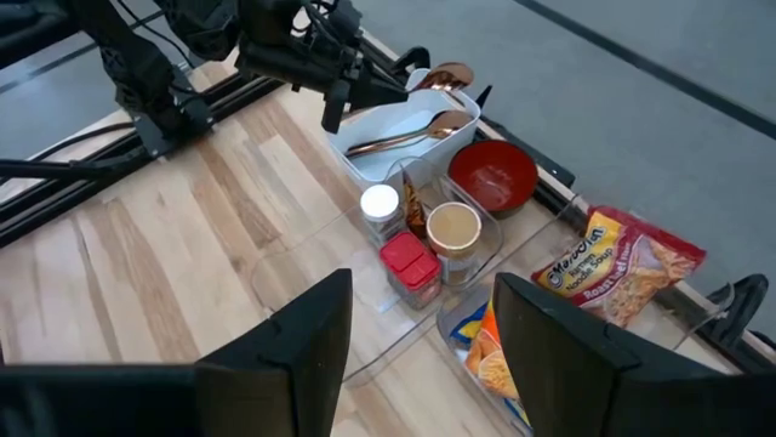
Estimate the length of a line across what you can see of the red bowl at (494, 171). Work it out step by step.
Actual size ≈ 10.9 cm
Opposite edges: (468, 147), (526, 200)
Size in the image = √((526 - 468)² + (200 - 147)²) = 79 px
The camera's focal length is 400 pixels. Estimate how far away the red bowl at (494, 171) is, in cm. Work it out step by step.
Distance from the camera = focal length × actual size / size in the image = 400 × 10.9 / 79 = 55.2 cm
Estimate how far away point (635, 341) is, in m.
0.068
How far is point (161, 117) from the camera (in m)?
0.666
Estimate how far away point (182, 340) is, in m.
0.525
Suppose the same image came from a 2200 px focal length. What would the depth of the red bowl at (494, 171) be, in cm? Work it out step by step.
Distance from the camera = focal length × actual size / size in the image = 2200 × 10.9 / 79 = 303.5 cm
